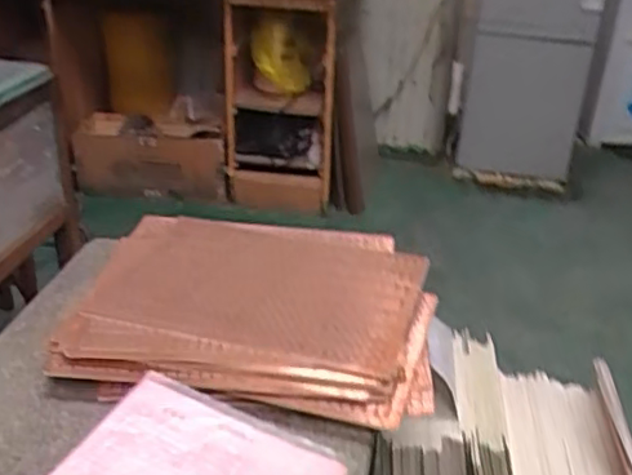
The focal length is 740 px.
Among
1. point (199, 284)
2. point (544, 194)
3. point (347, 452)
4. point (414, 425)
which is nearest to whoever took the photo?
point (347, 452)

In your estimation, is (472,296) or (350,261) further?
(472,296)

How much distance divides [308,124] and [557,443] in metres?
1.208

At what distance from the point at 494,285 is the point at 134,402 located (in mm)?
1239

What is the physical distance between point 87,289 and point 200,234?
6.04 inches

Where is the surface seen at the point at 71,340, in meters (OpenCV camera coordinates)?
(-0.248, 0.104, 0.755)

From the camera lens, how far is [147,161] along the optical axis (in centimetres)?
214.0

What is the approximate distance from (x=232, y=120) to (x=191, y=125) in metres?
0.220

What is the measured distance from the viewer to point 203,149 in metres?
2.122

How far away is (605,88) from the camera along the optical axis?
8.843 feet

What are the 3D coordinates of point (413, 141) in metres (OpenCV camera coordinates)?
(0.336, -0.331, 2.549)

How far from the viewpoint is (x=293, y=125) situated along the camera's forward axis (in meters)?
2.046

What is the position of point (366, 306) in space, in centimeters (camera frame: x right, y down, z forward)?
(5.5, 7.5, 80.1)

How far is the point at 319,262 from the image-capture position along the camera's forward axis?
0.864 metres

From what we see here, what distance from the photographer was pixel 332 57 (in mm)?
2078

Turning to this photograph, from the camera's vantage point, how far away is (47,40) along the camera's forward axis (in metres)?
2.184

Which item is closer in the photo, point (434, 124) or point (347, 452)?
point (347, 452)

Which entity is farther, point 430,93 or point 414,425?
point 430,93

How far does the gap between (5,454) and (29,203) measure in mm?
307

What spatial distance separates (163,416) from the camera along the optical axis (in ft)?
2.158

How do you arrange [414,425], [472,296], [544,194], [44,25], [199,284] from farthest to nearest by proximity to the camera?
[544,194], [44,25], [472,296], [414,425], [199,284]

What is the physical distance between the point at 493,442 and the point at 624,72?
213.0 cm

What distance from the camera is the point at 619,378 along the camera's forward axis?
61.60 inches
